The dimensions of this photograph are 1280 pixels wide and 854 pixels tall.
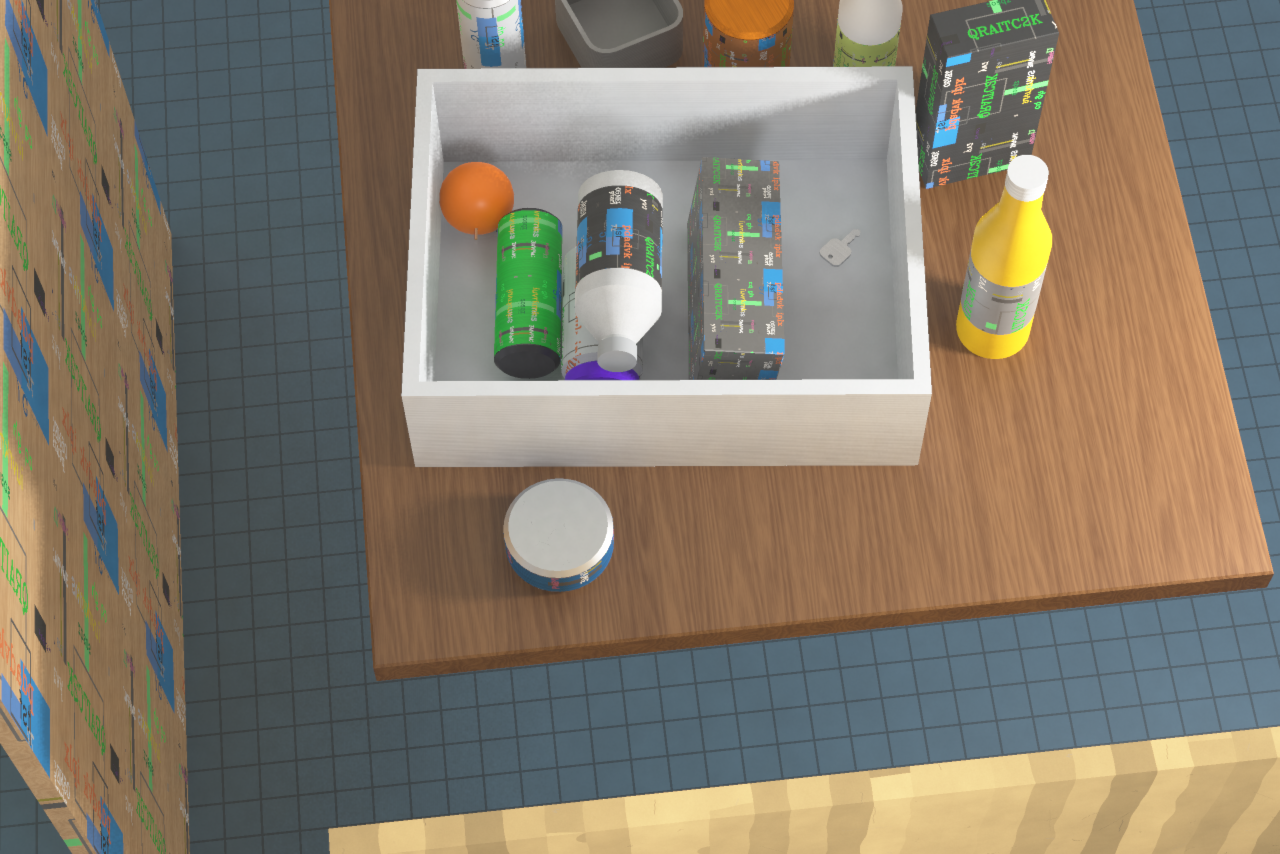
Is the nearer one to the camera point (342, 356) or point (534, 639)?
point (534, 639)

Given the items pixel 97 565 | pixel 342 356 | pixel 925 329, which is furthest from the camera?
pixel 342 356

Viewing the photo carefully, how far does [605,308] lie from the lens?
1.967 meters

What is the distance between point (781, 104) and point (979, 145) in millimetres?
169

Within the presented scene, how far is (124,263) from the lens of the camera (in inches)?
108.36

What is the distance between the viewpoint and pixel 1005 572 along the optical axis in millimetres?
2004

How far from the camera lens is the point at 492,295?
2120mm

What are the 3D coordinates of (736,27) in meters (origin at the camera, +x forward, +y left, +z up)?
(2.112, -0.079, 0.328)

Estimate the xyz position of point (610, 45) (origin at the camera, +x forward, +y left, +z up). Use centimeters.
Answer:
(223.5, 2.6, 33.1)

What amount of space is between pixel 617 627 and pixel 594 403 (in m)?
0.176

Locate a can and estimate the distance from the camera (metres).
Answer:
(558, 535), 1.984 metres

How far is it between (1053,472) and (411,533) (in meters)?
0.510

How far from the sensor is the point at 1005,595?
1.995 m

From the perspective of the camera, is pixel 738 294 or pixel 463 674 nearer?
pixel 738 294

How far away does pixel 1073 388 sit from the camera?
2079 mm

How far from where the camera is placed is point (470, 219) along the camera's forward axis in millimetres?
2101

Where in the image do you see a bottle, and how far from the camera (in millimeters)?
(1006, 265), 1966 millimeters

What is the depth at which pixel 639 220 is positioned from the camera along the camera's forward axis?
2.002 meters

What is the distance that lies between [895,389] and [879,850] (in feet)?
1.328
